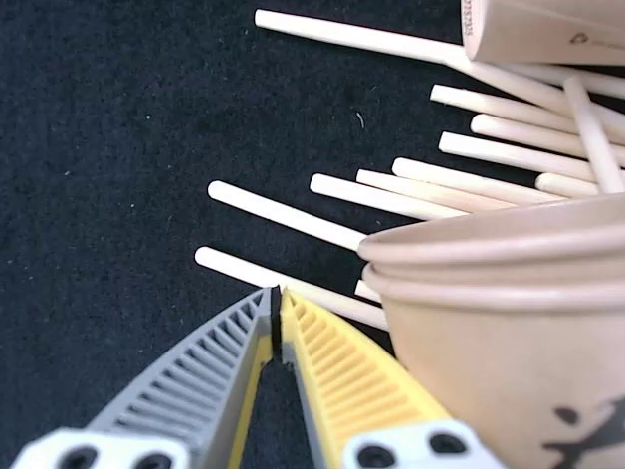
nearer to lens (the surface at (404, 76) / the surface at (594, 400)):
the surface at (594, 400)
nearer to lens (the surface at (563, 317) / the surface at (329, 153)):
the surface at (563, 317)
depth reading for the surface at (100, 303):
5.5 in
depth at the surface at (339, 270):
5.3 in
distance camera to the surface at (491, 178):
5.3 in
